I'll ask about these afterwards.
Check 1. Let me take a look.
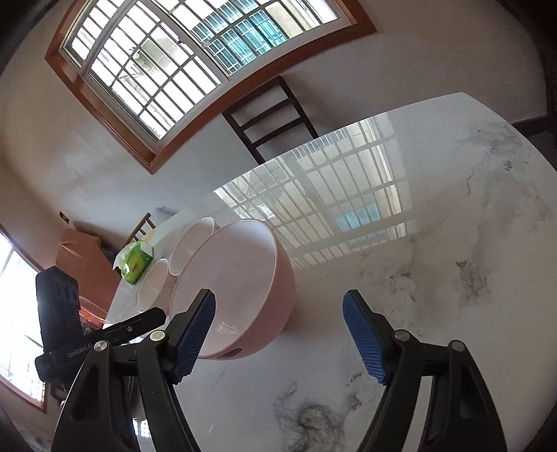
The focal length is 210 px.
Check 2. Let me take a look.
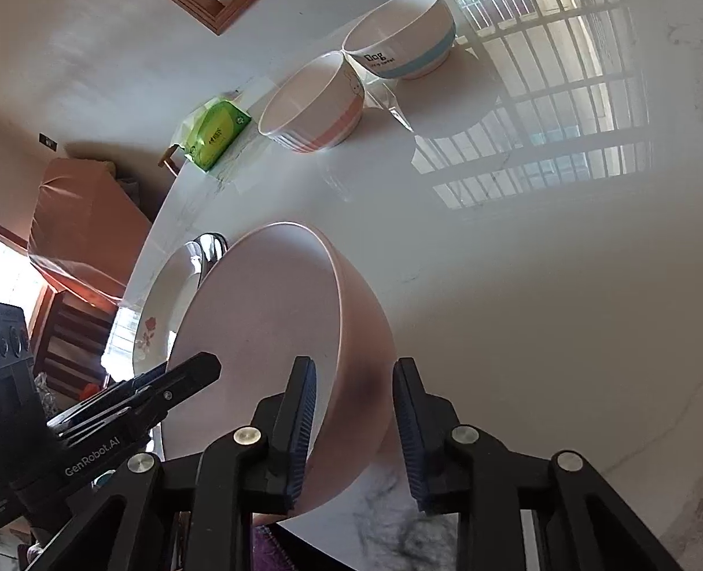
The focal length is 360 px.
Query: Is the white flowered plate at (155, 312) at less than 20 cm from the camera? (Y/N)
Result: N.
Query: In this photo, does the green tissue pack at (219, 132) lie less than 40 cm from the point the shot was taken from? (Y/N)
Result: N.
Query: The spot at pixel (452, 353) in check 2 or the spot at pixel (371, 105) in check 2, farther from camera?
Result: The spot at pixel (371, 105) in check 2.
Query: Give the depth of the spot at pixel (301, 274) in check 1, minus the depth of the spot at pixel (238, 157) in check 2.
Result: -27.9 cm.
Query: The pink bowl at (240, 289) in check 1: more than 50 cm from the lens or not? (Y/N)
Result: N.
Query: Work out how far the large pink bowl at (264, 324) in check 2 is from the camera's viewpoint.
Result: 19.5 cm.
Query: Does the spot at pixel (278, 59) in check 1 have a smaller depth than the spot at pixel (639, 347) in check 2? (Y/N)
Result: N.
